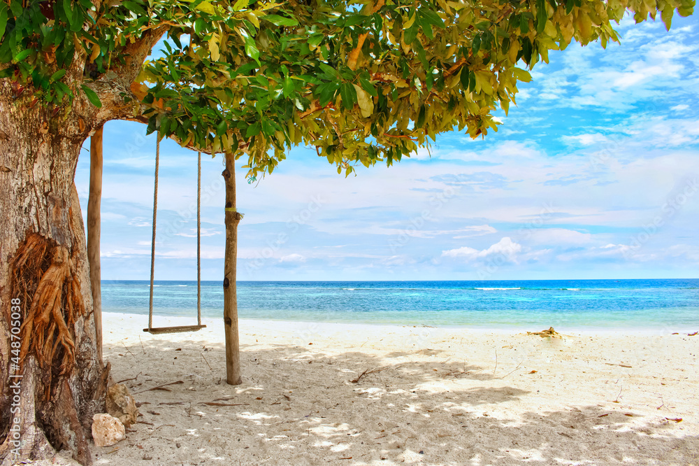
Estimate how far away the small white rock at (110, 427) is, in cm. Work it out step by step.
Edge pixels: (91, 430), (124, 430)
Actual span ≈ 21.9 cm
Span in pixels = 124 - 91 = 33 px
Focal length ≈ 420 px
Distance from the camera = focal length × actual span / span in pixels = 420 × 21.9 / 33 = 278.7 cm
